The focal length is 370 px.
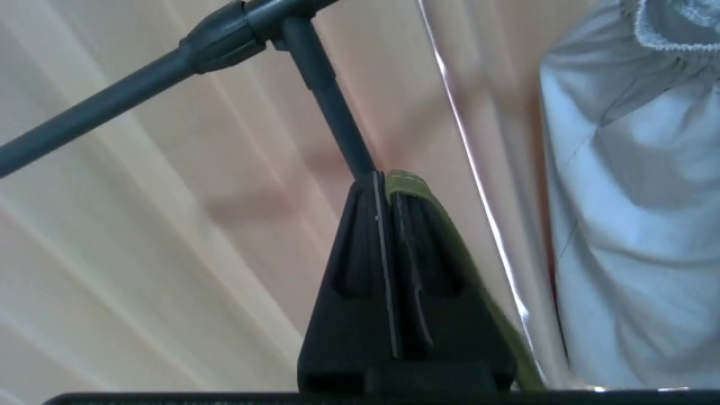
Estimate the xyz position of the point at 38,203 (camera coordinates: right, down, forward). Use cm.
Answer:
(-41.2, 0.2, 46.4)

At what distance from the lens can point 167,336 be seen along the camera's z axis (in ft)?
1.959

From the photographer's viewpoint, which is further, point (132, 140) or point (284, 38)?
point (132, 140)

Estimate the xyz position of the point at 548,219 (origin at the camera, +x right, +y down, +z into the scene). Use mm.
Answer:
(303, 29, 579)

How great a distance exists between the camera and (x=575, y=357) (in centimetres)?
68.9

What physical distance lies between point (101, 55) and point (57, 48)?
0.128 feet

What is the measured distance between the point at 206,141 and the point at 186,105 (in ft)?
0.152

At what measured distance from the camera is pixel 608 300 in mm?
551

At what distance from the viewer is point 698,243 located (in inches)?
14.06

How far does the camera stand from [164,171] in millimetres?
443

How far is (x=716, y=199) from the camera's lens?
1.065 feet

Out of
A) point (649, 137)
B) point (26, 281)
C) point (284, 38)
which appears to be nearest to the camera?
point (284, 38)

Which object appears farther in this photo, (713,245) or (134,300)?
(134,300)

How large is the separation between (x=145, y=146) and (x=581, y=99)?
1.664ft

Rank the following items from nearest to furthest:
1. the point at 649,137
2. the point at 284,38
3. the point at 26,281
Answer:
the point at 284,38 < the point at 649,137 < the point at 26,281

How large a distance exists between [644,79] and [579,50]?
75 mm

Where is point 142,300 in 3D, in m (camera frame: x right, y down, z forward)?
(-0.332, 0.153, 0.554)

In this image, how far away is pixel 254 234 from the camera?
511 mm

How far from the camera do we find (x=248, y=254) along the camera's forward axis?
52.3 cm

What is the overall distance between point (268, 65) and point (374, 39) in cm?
12.0

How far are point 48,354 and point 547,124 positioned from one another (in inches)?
32.93

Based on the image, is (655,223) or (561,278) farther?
(561,278)

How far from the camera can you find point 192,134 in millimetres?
431
